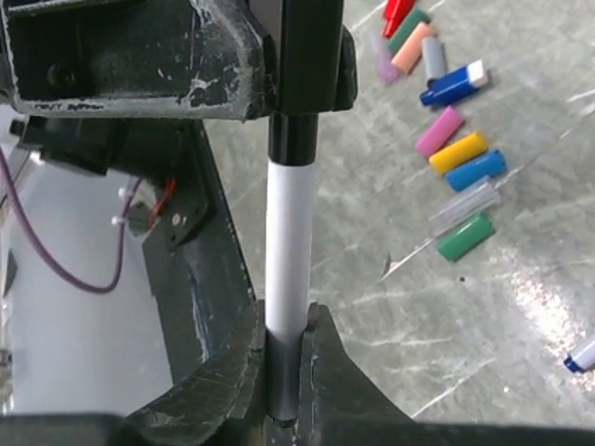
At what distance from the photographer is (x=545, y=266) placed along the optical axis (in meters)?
0.264

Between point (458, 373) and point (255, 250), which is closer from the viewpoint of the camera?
point (458, 373)

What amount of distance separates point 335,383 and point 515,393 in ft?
0.678

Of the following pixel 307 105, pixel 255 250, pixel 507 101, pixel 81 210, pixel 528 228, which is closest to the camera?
pixel 307 105

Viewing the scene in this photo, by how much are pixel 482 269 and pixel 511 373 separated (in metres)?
0.056

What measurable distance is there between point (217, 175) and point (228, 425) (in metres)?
0.436

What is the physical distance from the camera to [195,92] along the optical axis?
0.340 feet

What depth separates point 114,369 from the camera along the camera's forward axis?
556 millimetres

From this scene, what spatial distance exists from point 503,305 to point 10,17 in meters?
0.242

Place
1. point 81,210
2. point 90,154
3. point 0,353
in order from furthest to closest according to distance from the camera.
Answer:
point 0,353 > point 81,210 > point 90,154

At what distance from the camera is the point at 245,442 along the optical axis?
0.069 meters

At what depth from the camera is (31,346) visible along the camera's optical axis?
75.0cm

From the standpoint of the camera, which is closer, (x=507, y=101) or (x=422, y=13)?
(x=507, y=101)

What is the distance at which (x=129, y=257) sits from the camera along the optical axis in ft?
1.914

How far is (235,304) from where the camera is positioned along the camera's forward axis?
43.4cm

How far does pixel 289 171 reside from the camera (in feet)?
0.329

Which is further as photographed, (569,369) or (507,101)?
(507,101)

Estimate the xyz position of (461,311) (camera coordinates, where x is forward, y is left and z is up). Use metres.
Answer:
(0.292, -0.088, -0.047)

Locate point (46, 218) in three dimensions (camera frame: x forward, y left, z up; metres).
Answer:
(0.798, 0.361, 0.006)

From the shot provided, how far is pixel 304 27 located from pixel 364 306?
27.0cm

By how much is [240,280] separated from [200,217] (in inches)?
3.06

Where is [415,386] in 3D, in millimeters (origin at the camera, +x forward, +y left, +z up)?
(302, -66, -91)

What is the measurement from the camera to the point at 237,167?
476mm
